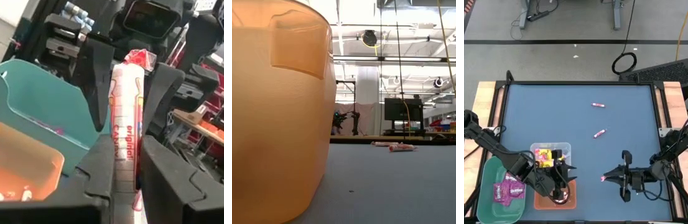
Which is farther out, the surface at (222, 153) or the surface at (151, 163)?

the surface at (222, 153)

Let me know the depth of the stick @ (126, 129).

10.3 cm

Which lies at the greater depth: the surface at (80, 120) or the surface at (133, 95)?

the surface at (80, 120)

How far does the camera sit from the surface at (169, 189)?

6.9 cm

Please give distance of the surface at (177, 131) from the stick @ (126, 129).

333.2 cm

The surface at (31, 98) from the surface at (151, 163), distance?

56.1 cm

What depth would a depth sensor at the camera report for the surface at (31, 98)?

60.7 cm

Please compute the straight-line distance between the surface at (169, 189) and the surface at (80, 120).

56.4 cm

